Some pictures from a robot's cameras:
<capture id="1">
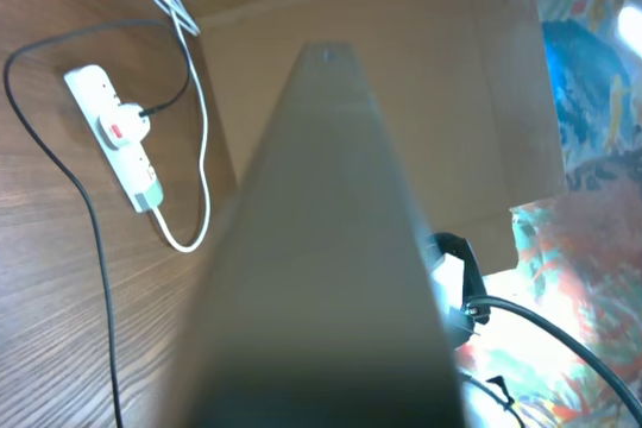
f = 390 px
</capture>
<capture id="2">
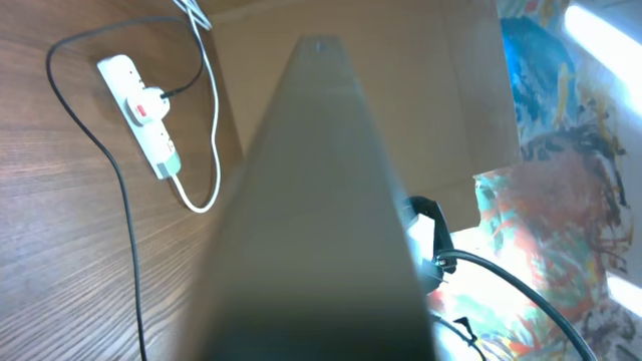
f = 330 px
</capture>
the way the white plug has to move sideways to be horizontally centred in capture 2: right.
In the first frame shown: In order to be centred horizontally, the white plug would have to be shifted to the right.
